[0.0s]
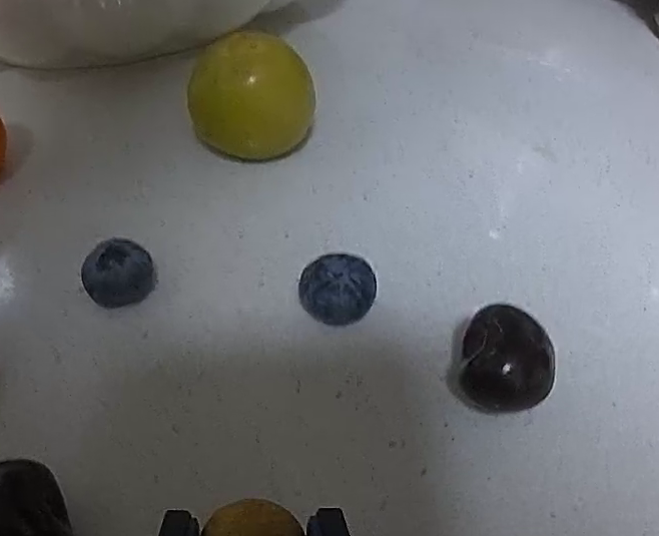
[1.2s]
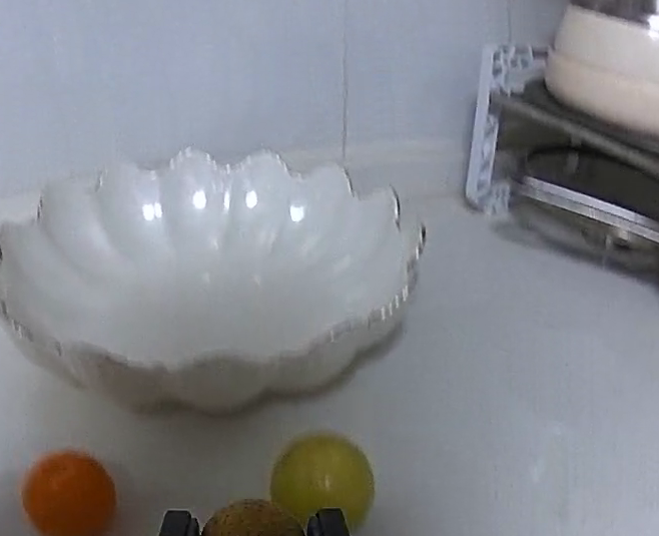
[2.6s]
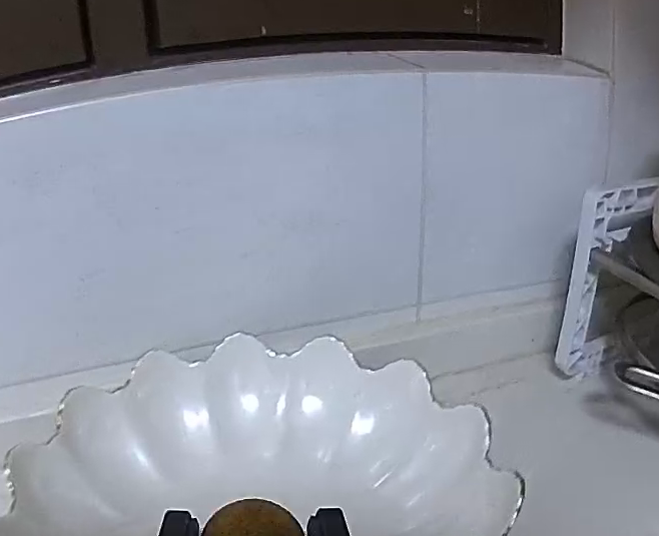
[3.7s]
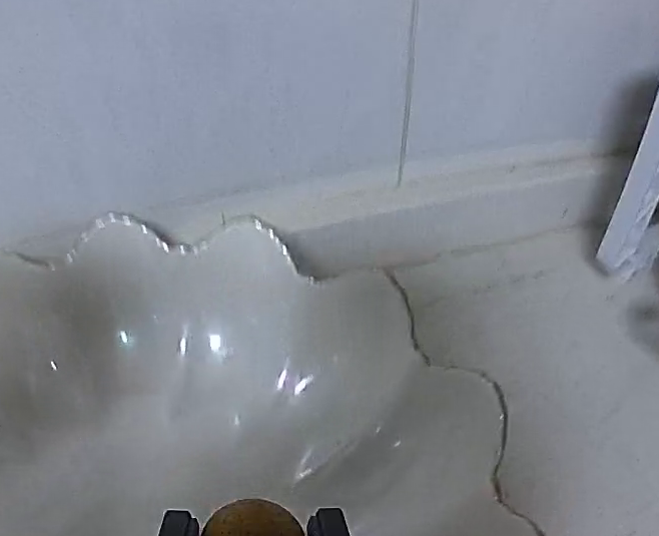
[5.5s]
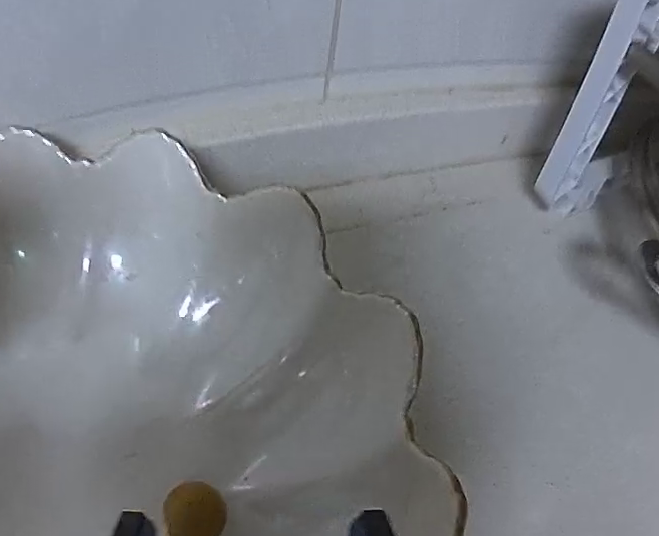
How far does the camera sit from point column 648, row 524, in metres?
0.238
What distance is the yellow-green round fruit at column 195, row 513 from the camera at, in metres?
0.195
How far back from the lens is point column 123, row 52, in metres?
0.242
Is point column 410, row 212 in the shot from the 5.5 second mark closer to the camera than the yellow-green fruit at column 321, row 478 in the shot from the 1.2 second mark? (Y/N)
N
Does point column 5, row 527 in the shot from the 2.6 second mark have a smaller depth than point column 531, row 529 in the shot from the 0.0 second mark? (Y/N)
N
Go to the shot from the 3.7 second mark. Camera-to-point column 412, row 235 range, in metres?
0.339
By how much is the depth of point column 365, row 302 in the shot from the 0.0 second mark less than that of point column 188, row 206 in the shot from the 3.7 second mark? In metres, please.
0.115
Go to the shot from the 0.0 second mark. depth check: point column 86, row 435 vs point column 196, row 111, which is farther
point column 196, row 111
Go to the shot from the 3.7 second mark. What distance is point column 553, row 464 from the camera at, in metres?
0.266
